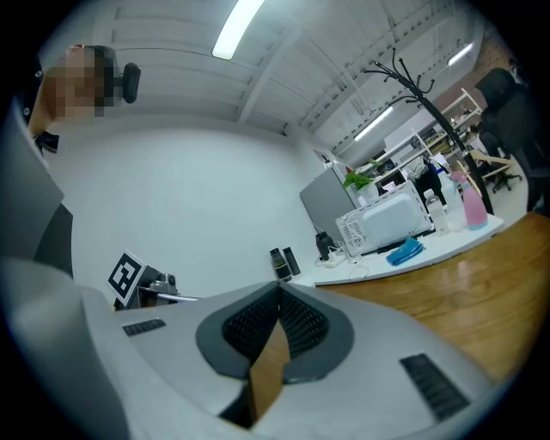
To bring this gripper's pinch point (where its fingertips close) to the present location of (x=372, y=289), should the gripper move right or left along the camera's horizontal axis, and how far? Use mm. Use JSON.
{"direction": "right", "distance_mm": 338}

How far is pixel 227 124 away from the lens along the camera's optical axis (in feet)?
4.614

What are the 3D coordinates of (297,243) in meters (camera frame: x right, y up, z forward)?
(0.200, -0.238, 1.182)

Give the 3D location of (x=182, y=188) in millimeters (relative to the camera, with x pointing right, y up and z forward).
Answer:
(-692, 218, 827)

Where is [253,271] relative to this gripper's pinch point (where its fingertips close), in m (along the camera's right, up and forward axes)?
(-0.155, -0.319, 0.757)

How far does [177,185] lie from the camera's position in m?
0.814

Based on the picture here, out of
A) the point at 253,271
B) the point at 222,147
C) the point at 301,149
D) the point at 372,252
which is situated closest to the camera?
the point at 372,252

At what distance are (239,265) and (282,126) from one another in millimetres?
2343

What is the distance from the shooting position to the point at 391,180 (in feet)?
7.743

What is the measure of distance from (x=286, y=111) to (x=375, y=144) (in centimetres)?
270.1

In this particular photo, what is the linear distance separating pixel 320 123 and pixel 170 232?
2.786 m

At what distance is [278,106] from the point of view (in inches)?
64.62

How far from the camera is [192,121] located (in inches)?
44.37

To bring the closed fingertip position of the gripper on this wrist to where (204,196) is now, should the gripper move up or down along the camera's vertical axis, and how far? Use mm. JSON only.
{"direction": "up", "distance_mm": 216}

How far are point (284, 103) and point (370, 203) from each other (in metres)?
2.010

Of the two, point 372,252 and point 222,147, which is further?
point 222,147

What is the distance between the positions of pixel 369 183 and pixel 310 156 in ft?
4.807

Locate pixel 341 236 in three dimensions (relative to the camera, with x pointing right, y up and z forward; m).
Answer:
(0.635, -0.182, 1.176)

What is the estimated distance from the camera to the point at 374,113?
2128 mm

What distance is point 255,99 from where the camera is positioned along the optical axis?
125.4cm

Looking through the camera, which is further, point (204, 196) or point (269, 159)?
point (269, 159)

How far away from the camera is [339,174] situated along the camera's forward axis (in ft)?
3.540

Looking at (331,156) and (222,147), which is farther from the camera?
(331,156)

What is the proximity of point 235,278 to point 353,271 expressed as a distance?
0.690 m

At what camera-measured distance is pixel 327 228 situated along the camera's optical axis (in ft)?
4.218

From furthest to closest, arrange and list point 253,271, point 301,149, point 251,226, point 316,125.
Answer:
point 316,125 → point 301,149 → point 251,226 → point 253,271

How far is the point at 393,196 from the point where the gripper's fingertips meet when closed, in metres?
0.678
